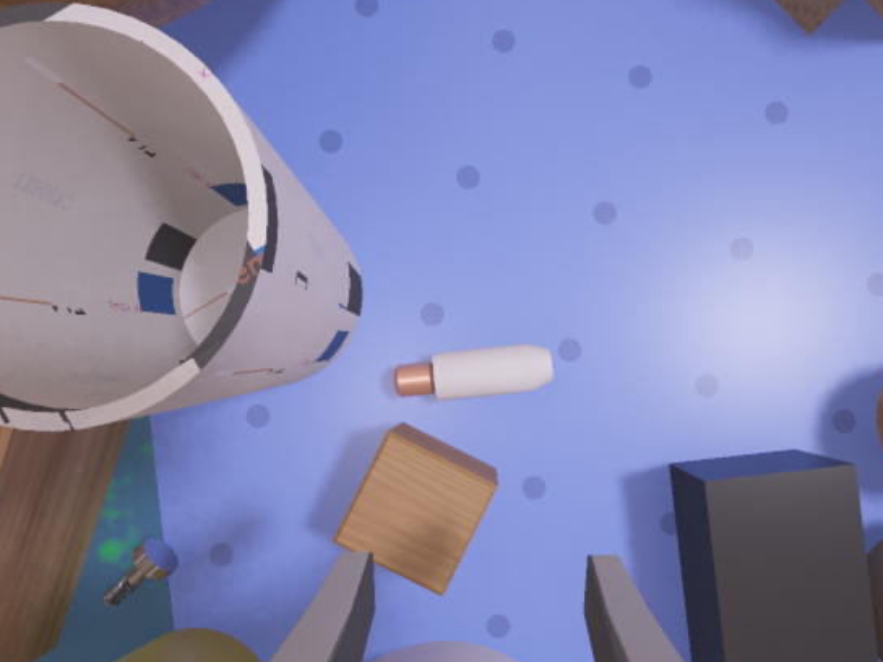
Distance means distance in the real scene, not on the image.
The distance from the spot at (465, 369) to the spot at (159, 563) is 121 millimeters.
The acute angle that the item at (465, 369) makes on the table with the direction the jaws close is 7°.
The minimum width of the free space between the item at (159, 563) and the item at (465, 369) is 97 millimeters.
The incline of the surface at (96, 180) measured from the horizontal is 87°.
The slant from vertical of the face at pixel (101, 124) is 3°.
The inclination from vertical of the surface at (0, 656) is 0°.
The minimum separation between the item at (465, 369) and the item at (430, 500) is 9 millimeters.
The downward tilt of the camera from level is 84°.
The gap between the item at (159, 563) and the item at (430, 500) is 63 millimeters.
